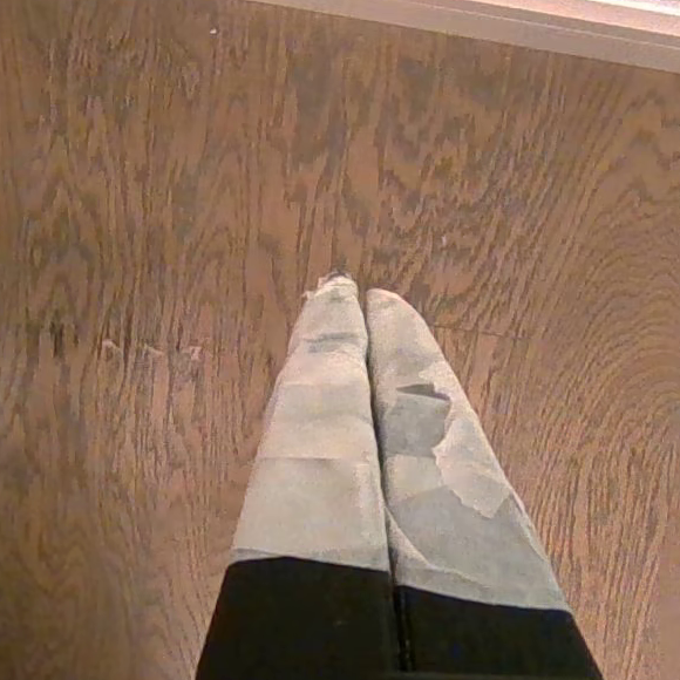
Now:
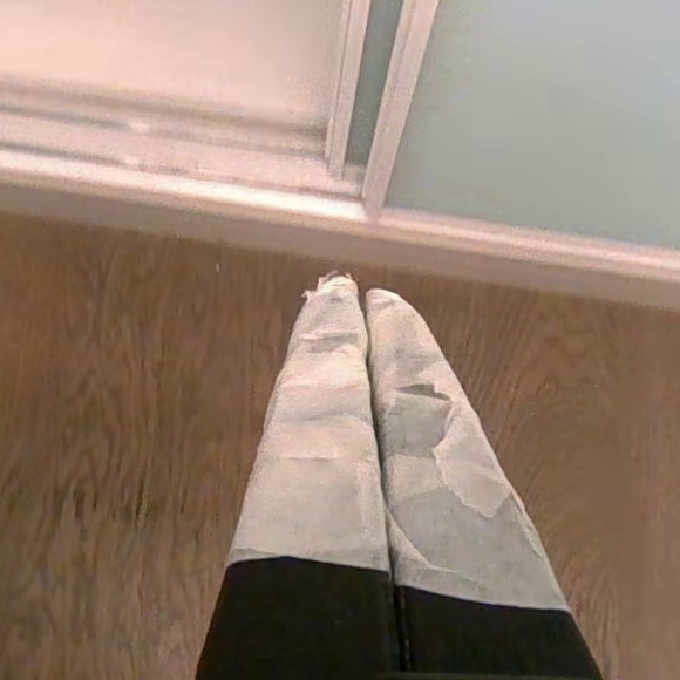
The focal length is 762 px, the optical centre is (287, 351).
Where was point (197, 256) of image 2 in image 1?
[186, 14]
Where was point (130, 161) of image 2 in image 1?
out of view
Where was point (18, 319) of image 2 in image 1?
out of view
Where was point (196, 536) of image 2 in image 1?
[195, 378]
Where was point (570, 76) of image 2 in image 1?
out of view
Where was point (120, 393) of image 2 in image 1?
[96, 204]
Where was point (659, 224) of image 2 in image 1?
out of view
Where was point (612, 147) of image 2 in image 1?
out of view
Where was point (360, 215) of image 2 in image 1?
out of view
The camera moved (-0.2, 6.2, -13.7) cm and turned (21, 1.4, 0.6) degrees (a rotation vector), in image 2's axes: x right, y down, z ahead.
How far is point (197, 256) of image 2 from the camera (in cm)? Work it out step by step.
Match in image 1: (186, 14)
Lens distortion: small
With the camera's turn undone = (186, 14) rotated by (-21, -1.4, -0.6) degrees = (174, 313)
Shift in y = 313 - 256 = 57 px
Pixels from centre = 313 - 351 = -38 px
Depth = (focal length * move down - pixels from centre * move ahead) / shift = (762 * 6.2 - (-38) * (-13.7)) / 57 = (4724.4 - 520.6) / 57 = 4203.8 / 57 = 73.8 cm
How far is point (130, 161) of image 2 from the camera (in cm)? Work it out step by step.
Match in image 1: out of view, so can't triangulate
Depth by eye ≈ 69.4 cm
